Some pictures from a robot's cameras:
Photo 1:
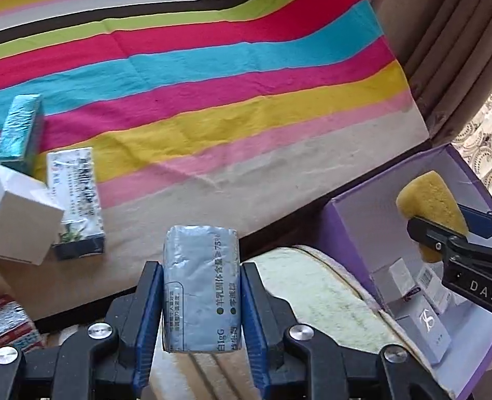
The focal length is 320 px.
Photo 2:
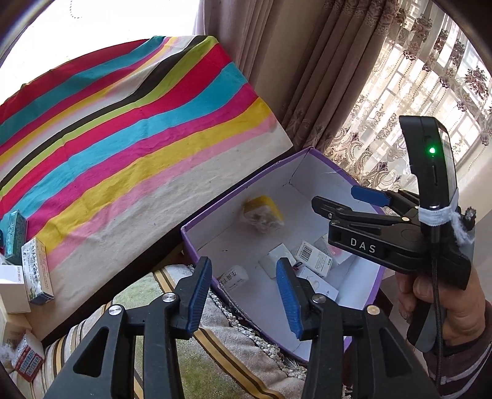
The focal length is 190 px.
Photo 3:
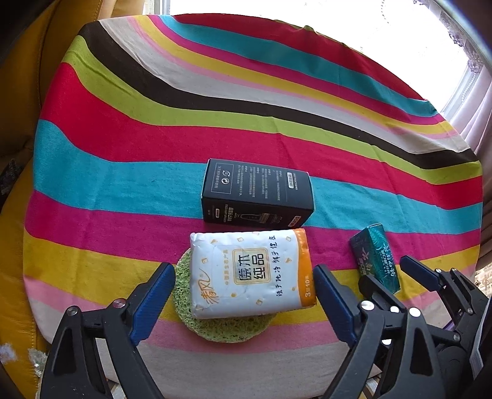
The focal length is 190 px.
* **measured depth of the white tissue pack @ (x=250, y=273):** 10 cm
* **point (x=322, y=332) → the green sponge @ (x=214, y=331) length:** 9 cm
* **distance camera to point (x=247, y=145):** 21 cm
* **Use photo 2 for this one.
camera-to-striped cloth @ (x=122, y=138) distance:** 26 cm
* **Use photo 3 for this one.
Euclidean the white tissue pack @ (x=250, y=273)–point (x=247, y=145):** 16 cm
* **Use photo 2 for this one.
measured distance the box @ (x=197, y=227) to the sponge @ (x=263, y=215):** 12 cm
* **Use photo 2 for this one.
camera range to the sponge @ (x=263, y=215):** 30 cm
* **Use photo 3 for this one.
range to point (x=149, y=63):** 20 cm
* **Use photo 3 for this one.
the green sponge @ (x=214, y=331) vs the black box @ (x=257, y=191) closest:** The green sponge
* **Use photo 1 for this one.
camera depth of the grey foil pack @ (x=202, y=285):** 10 cm
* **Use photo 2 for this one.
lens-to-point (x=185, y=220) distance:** 21 cm
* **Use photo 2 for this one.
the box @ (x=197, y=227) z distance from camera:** 22 cm
